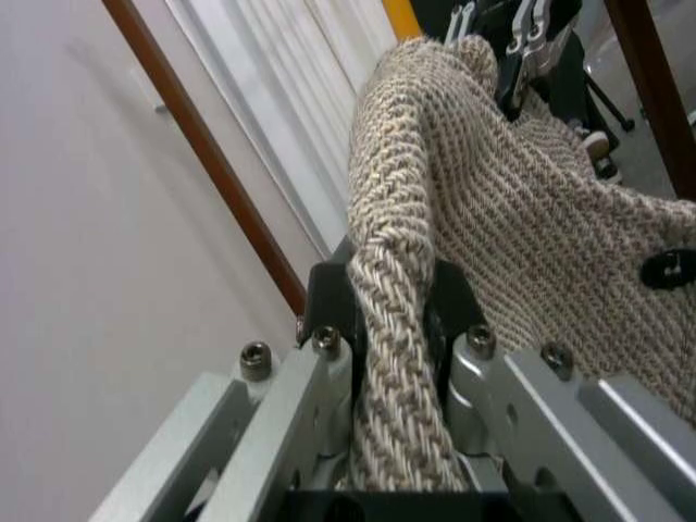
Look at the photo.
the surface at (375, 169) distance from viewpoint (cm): 12.3
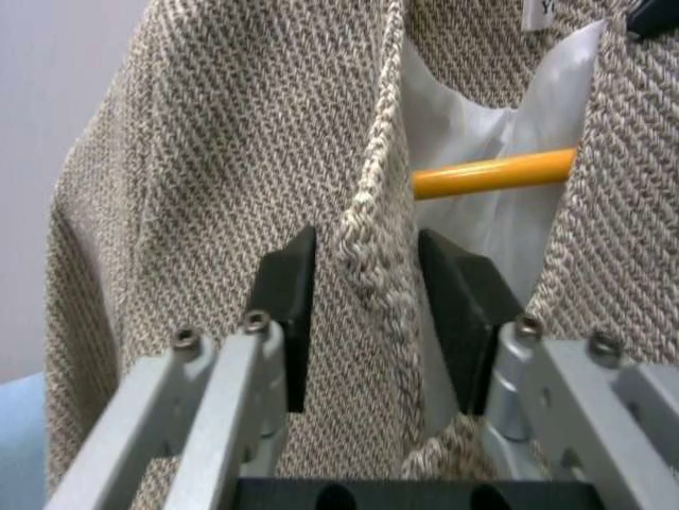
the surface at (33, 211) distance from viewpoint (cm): 44.5
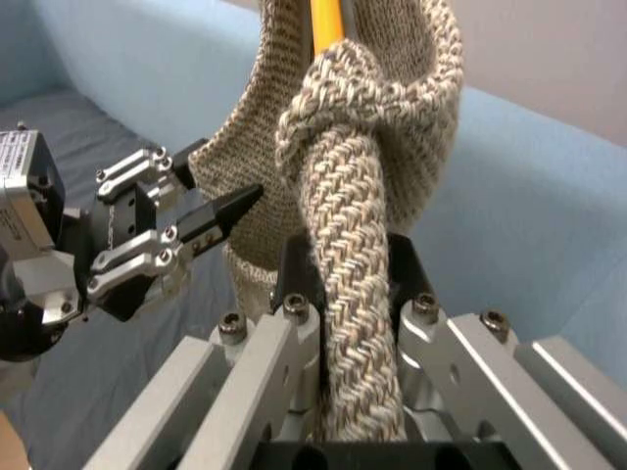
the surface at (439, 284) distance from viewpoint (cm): 65.7
